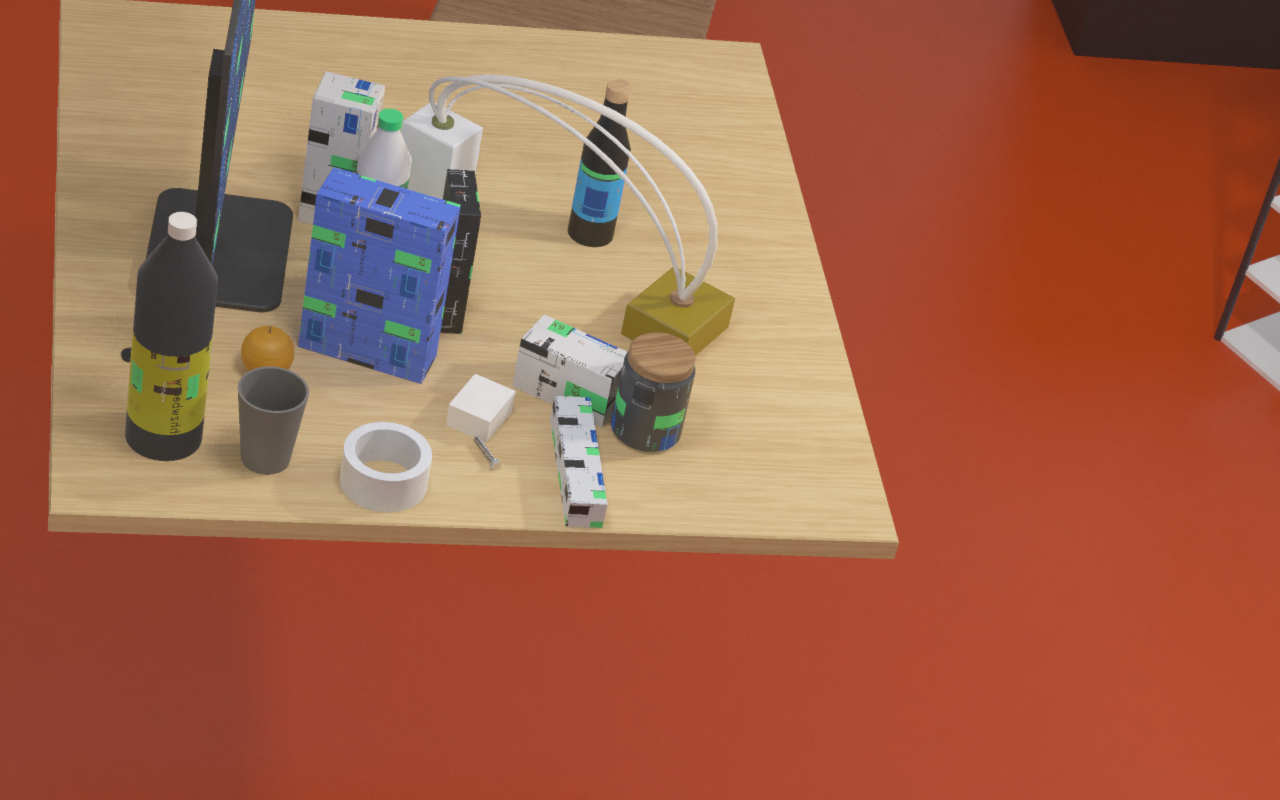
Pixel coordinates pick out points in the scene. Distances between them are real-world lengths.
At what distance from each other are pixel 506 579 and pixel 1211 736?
3.603ft

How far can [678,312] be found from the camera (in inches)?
149.13

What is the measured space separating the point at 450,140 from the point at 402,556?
39.74 inches

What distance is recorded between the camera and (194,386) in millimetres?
3447

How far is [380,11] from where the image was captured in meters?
5.826

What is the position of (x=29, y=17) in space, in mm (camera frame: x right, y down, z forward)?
(-1114, -698, 5619)

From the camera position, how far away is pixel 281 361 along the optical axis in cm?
361.1

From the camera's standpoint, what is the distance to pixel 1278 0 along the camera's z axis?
6088mm

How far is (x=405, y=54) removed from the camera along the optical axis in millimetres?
4209

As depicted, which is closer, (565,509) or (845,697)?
(565,509)

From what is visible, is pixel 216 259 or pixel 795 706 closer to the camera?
pixel 216 259

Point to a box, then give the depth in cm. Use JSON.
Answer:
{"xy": [578, 462], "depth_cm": 356.1}

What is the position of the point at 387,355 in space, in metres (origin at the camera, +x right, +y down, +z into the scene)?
(-0.301, -0.053, 3.667)

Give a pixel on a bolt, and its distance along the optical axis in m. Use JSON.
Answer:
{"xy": [487, 454], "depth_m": 3.589}

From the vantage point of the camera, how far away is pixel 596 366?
11.943 feet

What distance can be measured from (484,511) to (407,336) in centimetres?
25.2

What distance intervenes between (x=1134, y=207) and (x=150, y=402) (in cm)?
274.8

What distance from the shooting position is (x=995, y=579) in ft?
16.000

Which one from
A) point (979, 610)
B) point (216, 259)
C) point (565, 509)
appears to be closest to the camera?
point (565, 509)
